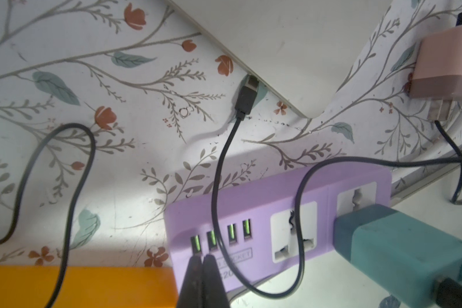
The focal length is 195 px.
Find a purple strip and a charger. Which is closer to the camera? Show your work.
Purple strip: pixel (258, 199), depth ≈ 12.0 cm
Charger: pixel (403, 254), depth ≈ 9.7 cm
Compare the depths: 9.7 < 12.0
Answer: charger
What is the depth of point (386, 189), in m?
0.139
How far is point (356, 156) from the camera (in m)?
0.156
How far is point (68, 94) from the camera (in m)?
0.101
